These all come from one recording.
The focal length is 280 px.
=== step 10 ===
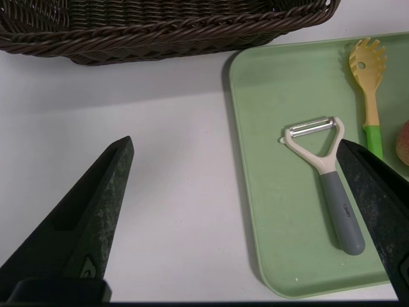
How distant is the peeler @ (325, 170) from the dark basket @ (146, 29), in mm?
Roughly 216 mm
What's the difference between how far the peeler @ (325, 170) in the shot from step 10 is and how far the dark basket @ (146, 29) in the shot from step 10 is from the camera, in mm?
Roughly 62 mm
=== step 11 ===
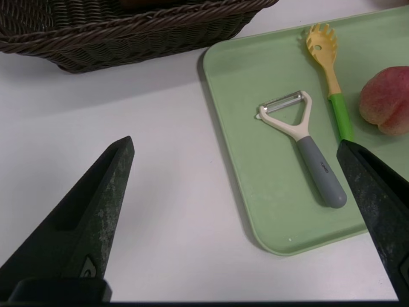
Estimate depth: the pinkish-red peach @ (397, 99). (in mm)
Roughly 275 mm
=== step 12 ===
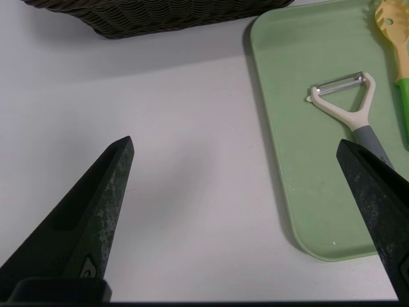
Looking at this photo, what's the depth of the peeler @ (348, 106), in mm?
Roughly 280 mm
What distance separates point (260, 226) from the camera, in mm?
Roughly 260 mm
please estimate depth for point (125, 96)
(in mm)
Roughly 306 mm
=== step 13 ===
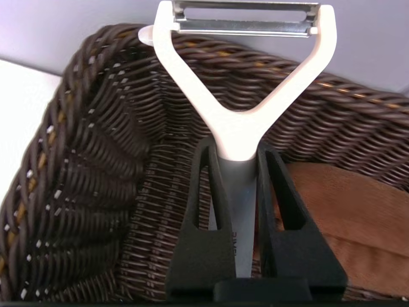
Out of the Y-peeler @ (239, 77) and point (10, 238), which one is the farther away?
The Y-peeler @ (239, 77)
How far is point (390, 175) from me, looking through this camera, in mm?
Roughly 217 mm
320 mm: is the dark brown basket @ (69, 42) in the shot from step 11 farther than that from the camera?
Nope
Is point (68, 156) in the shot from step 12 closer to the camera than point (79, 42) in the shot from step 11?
Nope
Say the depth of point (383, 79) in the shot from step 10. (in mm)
Roughly 313 mm
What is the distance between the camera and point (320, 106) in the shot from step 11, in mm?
Roughly 337 mm
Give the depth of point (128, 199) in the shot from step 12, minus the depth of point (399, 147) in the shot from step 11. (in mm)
-44 mm
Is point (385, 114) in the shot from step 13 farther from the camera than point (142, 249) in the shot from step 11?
Nope
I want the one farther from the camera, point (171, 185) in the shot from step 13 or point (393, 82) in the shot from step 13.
Point (171, 185) in the shot from step 13
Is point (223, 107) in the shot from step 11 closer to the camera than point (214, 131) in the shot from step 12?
Nope
